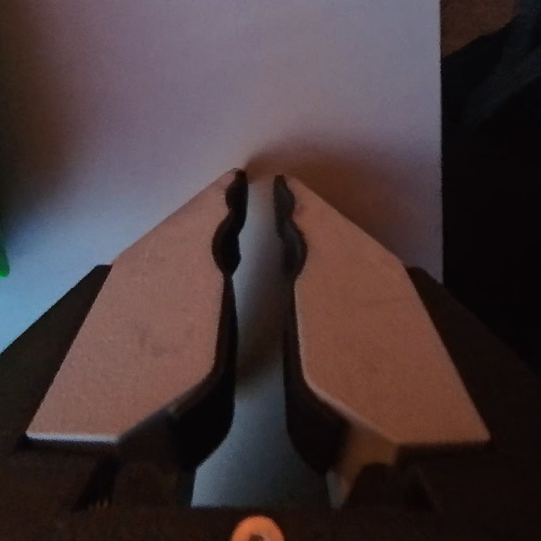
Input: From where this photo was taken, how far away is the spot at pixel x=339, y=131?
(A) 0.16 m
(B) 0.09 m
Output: A
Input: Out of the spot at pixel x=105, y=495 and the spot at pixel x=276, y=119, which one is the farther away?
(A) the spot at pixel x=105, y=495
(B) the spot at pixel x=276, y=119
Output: B
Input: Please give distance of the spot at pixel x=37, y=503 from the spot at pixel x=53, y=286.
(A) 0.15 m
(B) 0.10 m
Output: B
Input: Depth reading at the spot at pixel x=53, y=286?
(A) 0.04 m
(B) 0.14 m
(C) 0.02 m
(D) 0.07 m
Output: B
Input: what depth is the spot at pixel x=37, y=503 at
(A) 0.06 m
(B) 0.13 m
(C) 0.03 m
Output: A
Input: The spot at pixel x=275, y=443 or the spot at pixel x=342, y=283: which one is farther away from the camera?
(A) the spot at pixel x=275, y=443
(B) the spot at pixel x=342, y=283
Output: A
